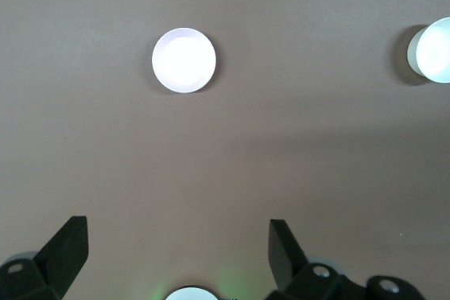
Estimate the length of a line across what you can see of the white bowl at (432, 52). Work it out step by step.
True size: about 9.7 cm
Edge pixels: (427, 26), (427, 79)
Size in the image = 79 - 26 = 53 px
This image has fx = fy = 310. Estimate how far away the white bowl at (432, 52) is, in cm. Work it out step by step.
Depth = focal length * true size / size in the image = 310 * 9.7 / 53 = 56.7 cm
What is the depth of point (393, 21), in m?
0.597
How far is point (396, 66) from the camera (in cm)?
61.2
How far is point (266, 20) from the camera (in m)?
0.602
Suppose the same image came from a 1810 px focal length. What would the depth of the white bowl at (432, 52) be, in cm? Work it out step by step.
Depth = focal length * true size / size in the image = 1810 * 9.7 / 53 = 331.3 cm
